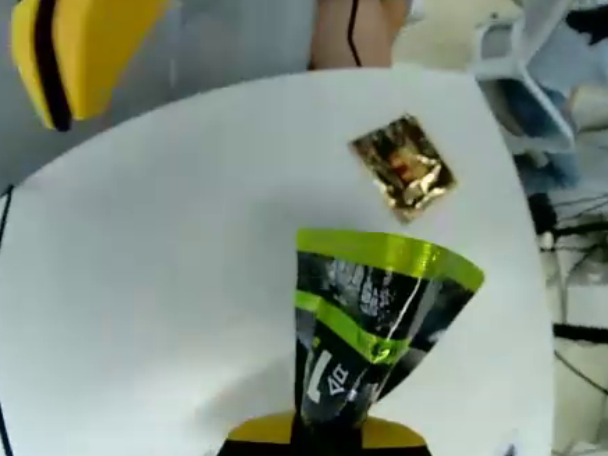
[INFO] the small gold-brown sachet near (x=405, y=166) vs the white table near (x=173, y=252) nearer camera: the white table
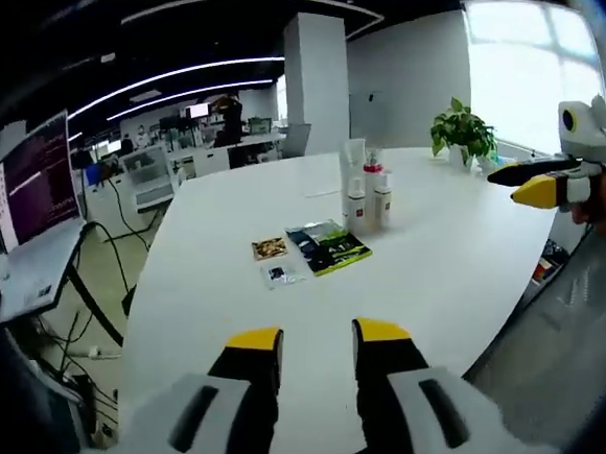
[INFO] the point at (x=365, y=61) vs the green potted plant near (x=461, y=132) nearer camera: the green potted plant near (x=461, y=132)
